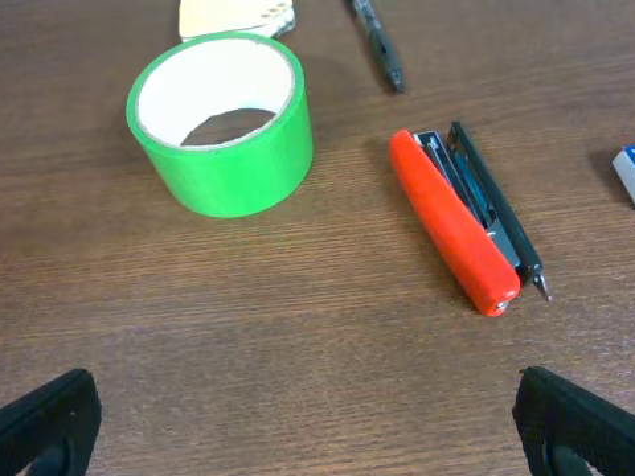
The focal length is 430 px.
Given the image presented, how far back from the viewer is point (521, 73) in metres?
0.267

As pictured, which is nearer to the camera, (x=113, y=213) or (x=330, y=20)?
(x=113, y=213)

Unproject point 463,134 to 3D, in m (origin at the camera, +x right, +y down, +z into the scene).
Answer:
(0.077, -0.055, 0.227)

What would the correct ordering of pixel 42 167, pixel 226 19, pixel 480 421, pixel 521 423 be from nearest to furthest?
pixel 521 423 < pixel 480 421 < pixel 42 167 < pixel 226 19

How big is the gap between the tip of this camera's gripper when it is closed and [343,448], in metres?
0.093

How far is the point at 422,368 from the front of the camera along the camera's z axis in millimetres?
185

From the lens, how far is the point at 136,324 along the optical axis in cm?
20.6

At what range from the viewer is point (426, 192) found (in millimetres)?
205

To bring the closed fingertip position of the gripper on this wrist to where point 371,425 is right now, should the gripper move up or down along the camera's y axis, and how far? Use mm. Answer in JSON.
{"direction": "down", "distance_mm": 43}

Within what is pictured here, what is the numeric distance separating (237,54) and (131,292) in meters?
0.139

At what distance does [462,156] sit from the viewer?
0.732 ft

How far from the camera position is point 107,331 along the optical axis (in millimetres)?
205

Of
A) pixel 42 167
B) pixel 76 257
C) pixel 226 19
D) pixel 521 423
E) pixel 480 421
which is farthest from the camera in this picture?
pixel 226 19

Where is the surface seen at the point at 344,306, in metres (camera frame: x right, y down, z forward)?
(0.013, 0.032, 0.202)

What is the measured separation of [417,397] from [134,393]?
124mm

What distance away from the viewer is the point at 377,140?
0.250 metres

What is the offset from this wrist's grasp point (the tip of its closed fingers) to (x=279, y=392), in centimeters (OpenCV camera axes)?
(-1.5, 3.3, 9.0)

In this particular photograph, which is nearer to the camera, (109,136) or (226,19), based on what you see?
(109,136)

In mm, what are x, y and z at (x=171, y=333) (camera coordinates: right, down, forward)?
(-69, 45, 202)

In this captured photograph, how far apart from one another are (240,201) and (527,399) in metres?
0.162

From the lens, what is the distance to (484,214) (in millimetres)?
203

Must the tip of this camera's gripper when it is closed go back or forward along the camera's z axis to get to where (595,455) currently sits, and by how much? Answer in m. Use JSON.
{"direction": "back", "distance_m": 0.024}

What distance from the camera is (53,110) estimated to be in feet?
0.945

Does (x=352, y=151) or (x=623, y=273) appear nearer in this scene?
(x=623, y=273)

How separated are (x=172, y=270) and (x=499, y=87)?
0.719 ft

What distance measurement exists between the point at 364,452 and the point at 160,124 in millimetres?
186

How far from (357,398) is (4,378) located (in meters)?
0.165
